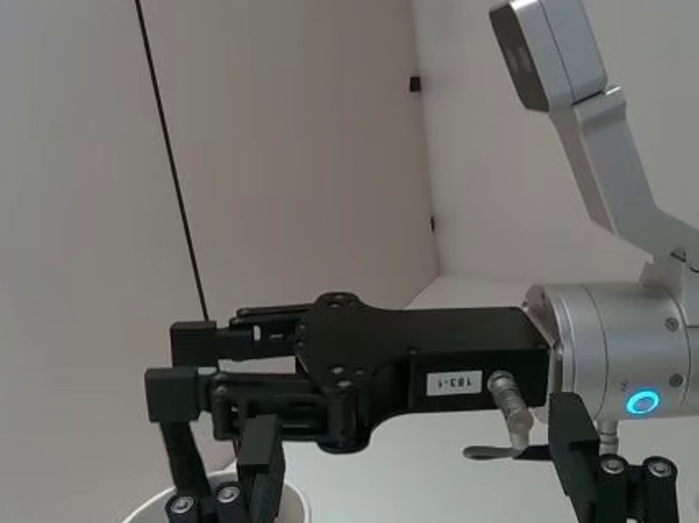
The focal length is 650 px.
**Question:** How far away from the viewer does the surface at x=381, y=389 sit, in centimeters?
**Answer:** Estimated at 23.8 cm.

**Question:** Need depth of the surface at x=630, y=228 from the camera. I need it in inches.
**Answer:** Estimated at 9.6 in.

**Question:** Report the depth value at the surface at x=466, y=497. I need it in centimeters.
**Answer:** The surface at x=466, y=497 sits about 44.8 cm away.

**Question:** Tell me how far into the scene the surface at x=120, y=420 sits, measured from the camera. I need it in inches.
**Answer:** It's roughly 17.3 in from the lens.

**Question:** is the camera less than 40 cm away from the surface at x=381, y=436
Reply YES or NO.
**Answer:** NO.

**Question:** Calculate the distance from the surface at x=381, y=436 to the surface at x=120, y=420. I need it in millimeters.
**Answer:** I get 204 mm.

